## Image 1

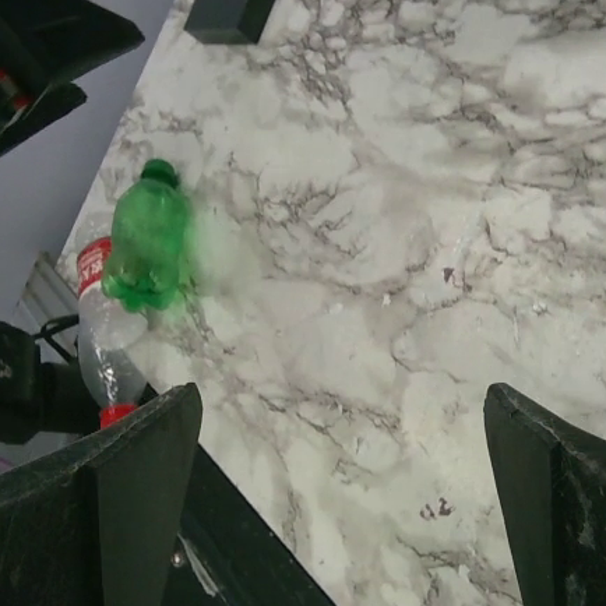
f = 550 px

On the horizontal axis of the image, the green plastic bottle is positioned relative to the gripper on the left.
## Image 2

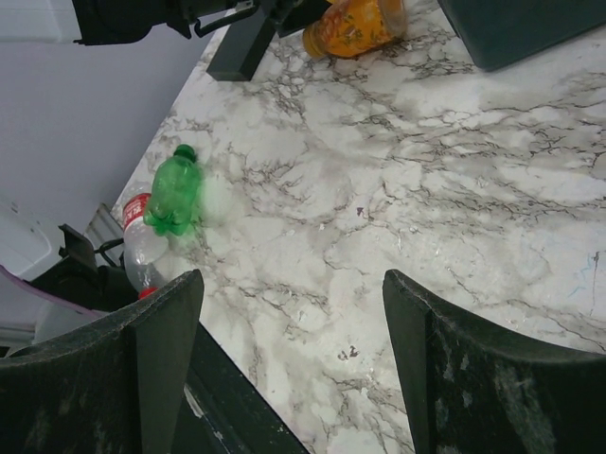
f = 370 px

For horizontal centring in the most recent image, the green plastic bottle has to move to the right.
